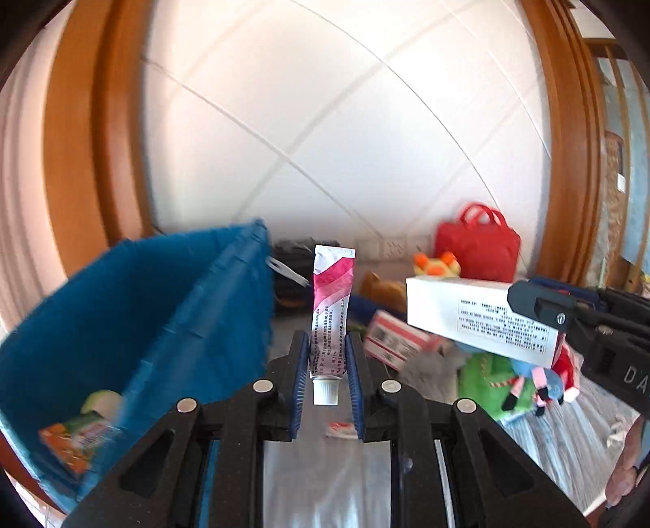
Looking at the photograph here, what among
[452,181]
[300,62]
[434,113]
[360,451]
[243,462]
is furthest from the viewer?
[452,181]

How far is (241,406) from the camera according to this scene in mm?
69

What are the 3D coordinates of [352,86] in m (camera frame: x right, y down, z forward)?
(0.083, -0.534, 0.560)

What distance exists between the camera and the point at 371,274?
648 mm

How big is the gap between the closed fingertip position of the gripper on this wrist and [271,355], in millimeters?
473

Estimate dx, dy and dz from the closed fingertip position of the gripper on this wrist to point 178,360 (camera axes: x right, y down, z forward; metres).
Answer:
(-0.117, 0.035, 0.038)

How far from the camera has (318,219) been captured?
72.3cm

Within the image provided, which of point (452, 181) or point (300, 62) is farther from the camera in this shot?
point (452, 181)

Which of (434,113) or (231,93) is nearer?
(231,93)

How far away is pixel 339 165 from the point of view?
2.172 ft

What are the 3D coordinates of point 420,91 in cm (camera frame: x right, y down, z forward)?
(29.8, -56.4, 57.6)

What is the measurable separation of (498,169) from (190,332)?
1.028m

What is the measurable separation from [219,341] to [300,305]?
45.6 cm

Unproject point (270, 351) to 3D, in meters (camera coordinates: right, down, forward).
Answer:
(-0.129, 0.185, 0.574)

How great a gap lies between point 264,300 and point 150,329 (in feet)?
1.286

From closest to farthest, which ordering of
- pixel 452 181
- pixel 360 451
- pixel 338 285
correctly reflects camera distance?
1. pixel 338 285
2. pixel 360 451
3. pixel 452 181

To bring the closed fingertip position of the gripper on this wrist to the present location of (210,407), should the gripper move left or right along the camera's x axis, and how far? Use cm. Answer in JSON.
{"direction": "left", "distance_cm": 4.0}

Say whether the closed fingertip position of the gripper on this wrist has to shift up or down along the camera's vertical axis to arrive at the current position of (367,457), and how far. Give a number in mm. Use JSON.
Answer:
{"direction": "down", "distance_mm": 263}

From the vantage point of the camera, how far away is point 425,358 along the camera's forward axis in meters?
0.382

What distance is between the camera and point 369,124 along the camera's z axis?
0.617 meters

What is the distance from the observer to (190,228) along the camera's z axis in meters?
0.678

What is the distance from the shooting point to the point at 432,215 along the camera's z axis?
76.1cm

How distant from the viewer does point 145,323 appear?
1.788 feet

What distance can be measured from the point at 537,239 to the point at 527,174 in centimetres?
32.9

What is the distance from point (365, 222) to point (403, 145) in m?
0.270

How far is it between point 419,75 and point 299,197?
557 millimetres

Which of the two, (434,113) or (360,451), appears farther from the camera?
(434,113)
